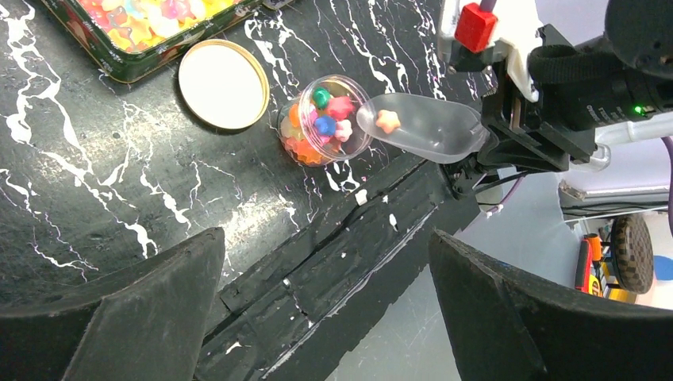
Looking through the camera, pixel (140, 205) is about 279 millimeters away.
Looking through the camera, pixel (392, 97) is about 339 millimeters away.
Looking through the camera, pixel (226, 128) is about 319 millimeters away.
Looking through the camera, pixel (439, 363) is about 471 millimeters away.
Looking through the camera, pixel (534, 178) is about 689 millimeters away.
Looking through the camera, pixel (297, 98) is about 349 millimeters away.
